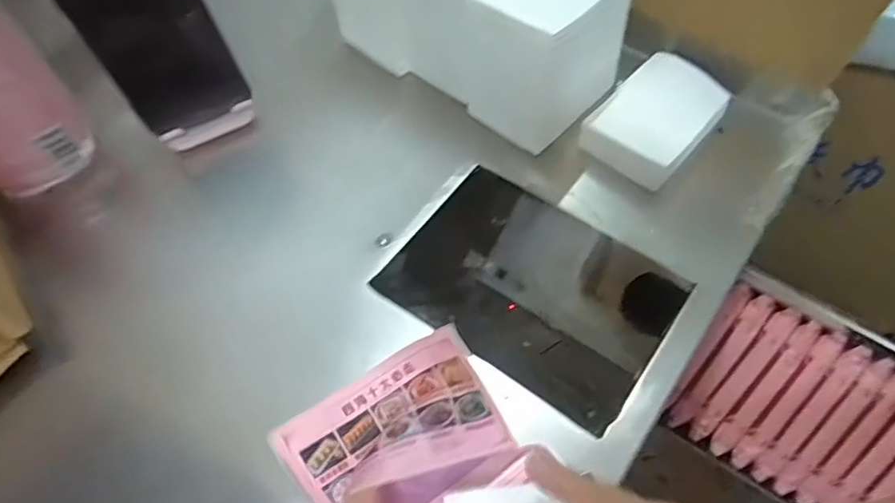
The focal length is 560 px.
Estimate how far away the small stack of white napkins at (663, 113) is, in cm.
41.3
